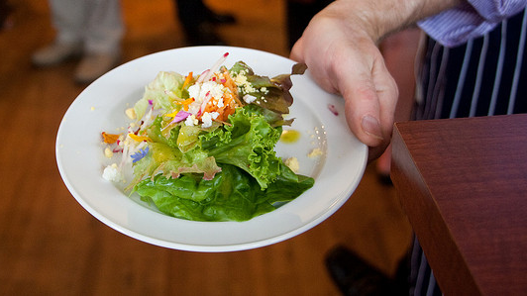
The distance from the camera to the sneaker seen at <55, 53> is 2.688 m.
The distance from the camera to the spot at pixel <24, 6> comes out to 3.243 m.
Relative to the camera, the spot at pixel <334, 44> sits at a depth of 1.144 m.
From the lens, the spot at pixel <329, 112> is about 1.174 m away.
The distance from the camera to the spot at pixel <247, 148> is 1.094 m.
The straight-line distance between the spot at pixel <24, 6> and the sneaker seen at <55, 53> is 0.656 m.
